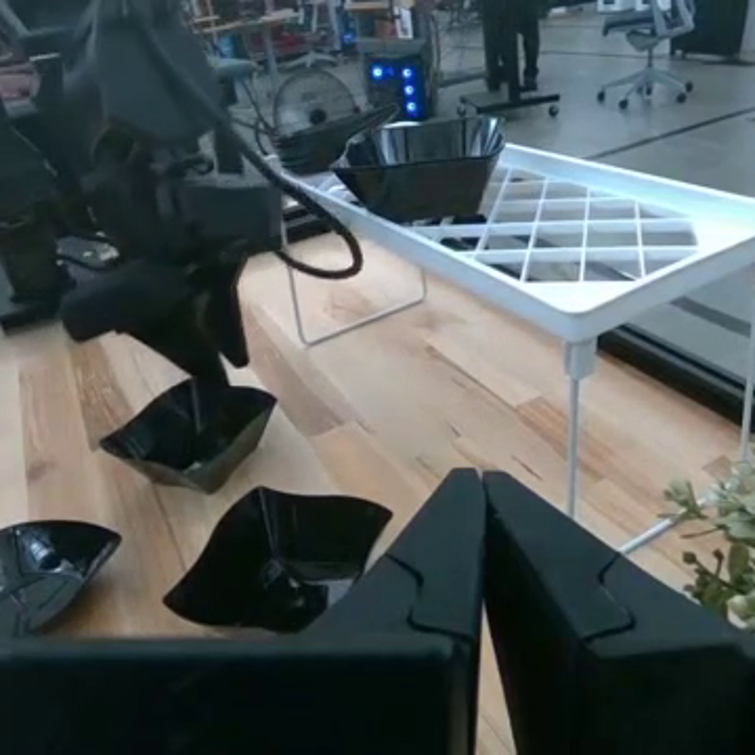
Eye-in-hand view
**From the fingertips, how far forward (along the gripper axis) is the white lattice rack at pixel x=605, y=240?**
22 cm

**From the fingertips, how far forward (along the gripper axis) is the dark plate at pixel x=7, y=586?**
19 cm

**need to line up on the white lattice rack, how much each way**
Right 8 cm / up 1 cm

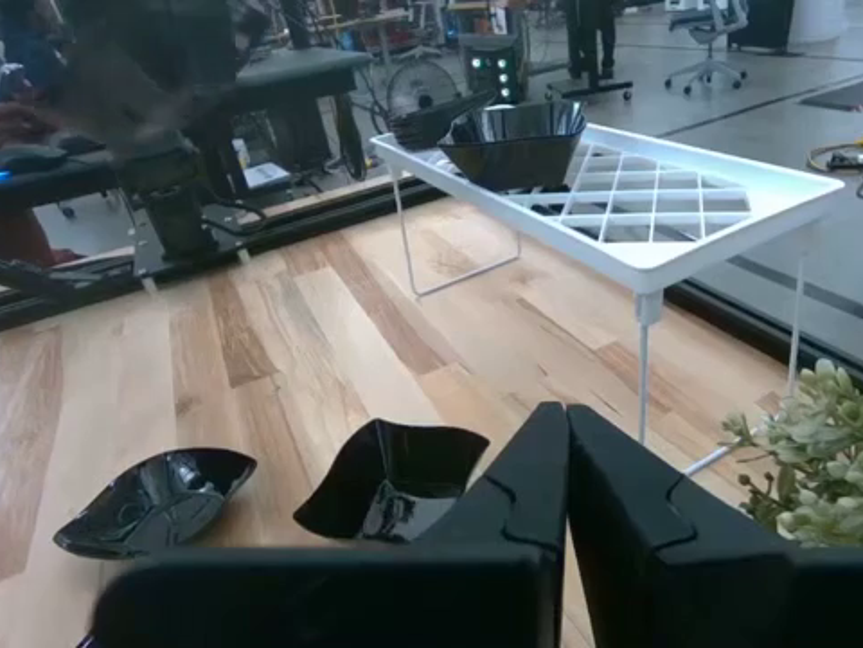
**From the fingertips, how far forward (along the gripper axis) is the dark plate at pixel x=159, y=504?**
19 cm

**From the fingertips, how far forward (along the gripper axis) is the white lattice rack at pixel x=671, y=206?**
23 cm

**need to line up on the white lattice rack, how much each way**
Right 8 cm / up 0 cm

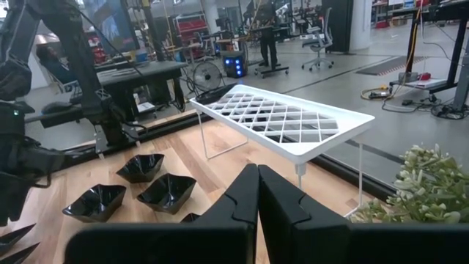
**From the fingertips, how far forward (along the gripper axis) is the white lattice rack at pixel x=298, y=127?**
23 cm

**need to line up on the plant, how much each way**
Right 10 cm / down 3 cm

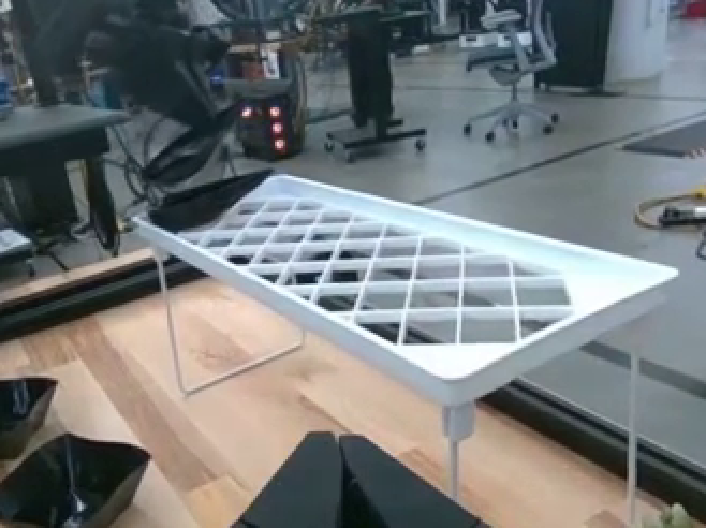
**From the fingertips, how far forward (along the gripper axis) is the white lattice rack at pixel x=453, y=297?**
23 cm

